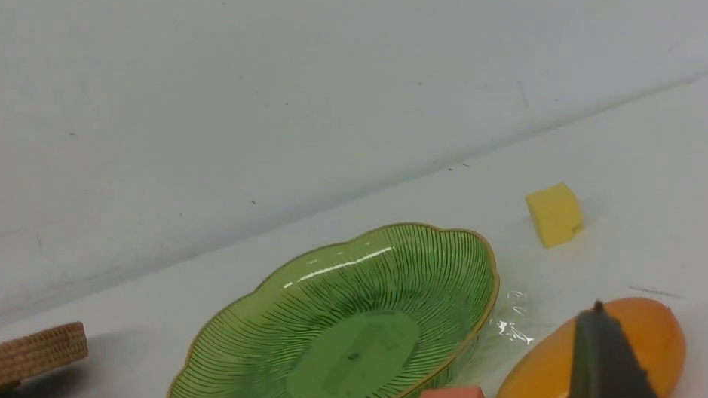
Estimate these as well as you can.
spatial distance the surface at (x=69, y=70) to the surface at (x=45, y=166): 4.8 inches.
depth to the surface at (x=45, y=166): 31.7 inches.
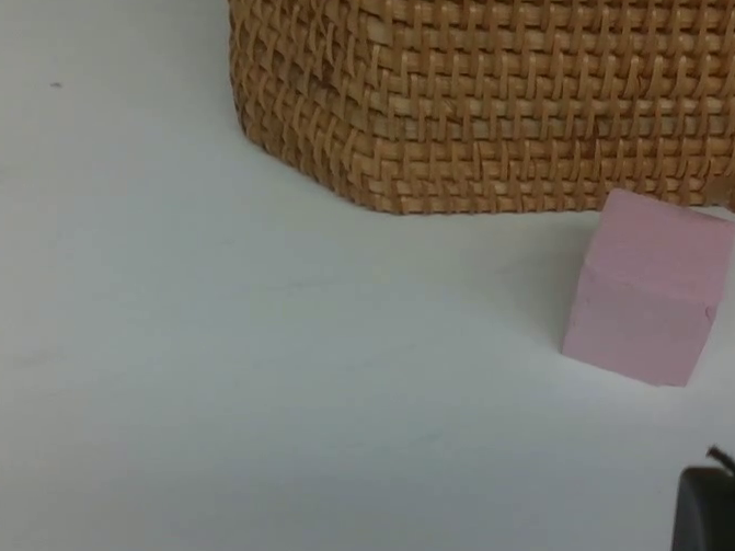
spatial distance the surface at (x=622, y=39) to the surface at (x=251, y=93): 4.5 inches.
depth to the surface at (x=23, y=264): 11.2 inches.
